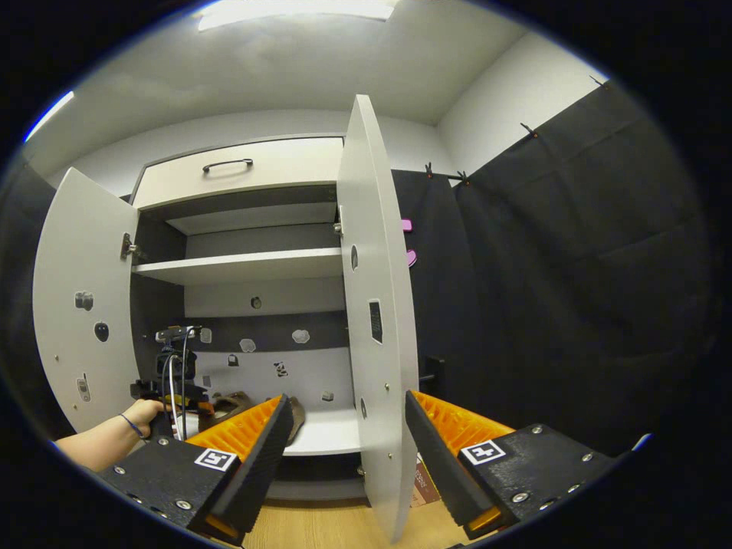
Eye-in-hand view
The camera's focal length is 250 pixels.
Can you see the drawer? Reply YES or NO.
YES
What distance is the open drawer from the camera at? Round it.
not visible
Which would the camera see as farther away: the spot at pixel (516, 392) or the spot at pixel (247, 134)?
the spot at pixel (247, 134)
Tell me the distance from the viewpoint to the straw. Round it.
can't see any straw
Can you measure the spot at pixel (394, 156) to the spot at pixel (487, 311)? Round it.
160 centimetres
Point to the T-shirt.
no T-shirt visible
